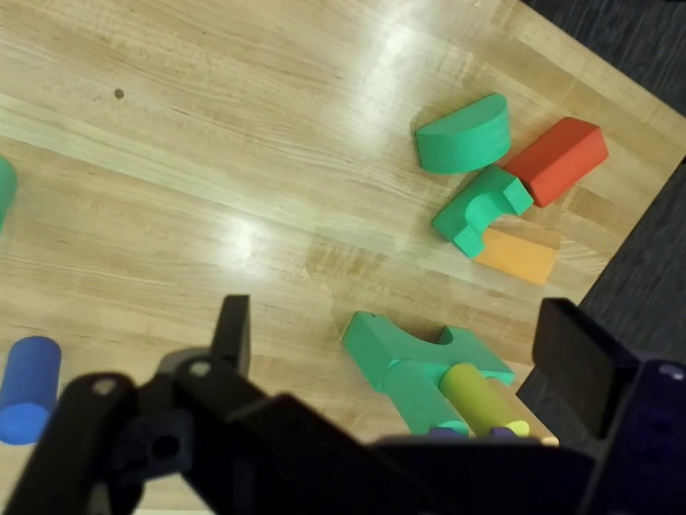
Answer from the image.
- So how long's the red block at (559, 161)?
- 0.078 m, roughly.
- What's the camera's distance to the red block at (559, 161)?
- It's 0.450 m away.
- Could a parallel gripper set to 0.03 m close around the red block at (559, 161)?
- nope
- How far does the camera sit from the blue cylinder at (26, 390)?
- Its depth is about 0.362 m.
